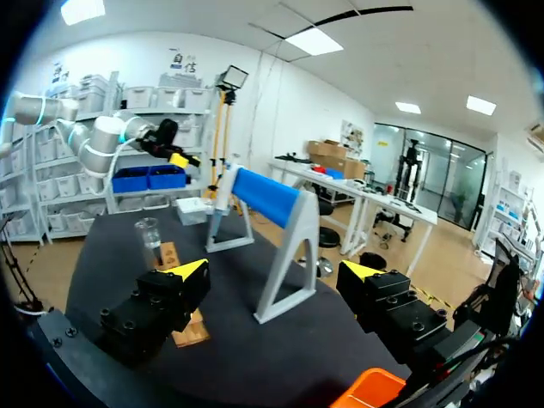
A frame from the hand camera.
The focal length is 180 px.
Query: how far between the spot at pixel (333, 85) and the spot at pixel (322, 59)
Use cm. No need to be exact. Format: JSON
Result: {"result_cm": 126}
Query: what is distance of the spot at pixel (291, 137) to the camera
Use cm. No need to be exact. Format: JSON
Result: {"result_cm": 316}
Query: How far is the spot at pixel (394, 233) from where the picture was taken (cm)? No need to be exact. Format: JSON
Result: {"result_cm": 252}
Query: Who is nearer to the camera, the spot at pixel (333, 85) or the spot at pixel (322, 59)? Format: JSON
Result: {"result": "spot at pixel (322, 59)"}
Query: Along the viewing direction, how far away is the spot at pixel (255, 68) (cm)? No need to be exact. Format: JSON
Result: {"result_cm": 225}
